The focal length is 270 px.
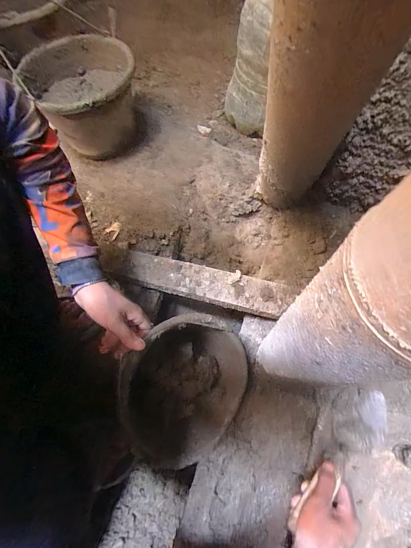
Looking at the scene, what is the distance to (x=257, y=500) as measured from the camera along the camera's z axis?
0.479m

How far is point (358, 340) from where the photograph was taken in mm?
165

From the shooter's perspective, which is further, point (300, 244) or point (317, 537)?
point (300, 244)

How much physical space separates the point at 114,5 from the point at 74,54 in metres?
0.612

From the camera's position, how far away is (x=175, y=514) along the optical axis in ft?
2.252

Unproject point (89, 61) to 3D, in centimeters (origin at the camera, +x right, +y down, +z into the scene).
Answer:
(-27.3, -49.8, 63.0)

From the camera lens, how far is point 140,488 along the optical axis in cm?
71.2

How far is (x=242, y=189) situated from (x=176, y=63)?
1.769 ft

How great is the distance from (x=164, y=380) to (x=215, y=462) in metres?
0.172

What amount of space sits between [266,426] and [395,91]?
1.849 ft

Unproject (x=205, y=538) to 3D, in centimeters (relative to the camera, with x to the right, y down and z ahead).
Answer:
(0.0, 44.1, 44.8)

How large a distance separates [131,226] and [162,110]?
0.367 meters

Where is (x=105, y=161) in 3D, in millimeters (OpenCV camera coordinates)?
(-247, -278, 665)

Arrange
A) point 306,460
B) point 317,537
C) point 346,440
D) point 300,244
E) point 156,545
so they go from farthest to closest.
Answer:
point 156,545, point 300,244, point 306,460, point 346,440, point 317,537

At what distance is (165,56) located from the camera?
0.842 m

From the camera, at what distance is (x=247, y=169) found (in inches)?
23.18

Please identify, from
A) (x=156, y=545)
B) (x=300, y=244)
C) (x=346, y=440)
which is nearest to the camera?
(x=346, y=440)

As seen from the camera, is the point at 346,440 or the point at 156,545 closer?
the point at 346,440

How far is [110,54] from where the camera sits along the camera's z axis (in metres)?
0.600

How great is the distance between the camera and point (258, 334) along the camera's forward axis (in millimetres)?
546

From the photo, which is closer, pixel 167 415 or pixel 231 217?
pixel 167 415

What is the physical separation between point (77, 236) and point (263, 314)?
32.7cm

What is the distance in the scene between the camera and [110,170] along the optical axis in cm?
65.8
